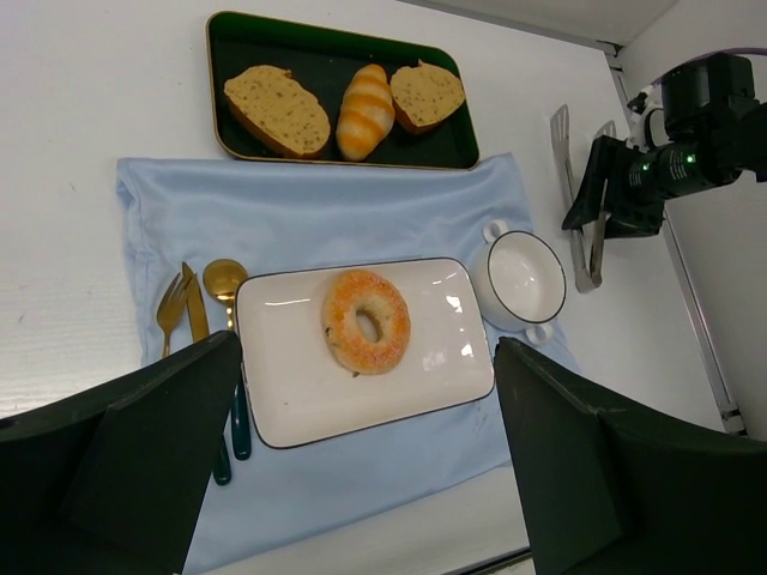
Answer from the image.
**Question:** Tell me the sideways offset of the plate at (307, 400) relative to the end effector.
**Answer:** 64 mm left

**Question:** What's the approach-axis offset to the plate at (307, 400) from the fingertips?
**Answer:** Approx. 112 mm

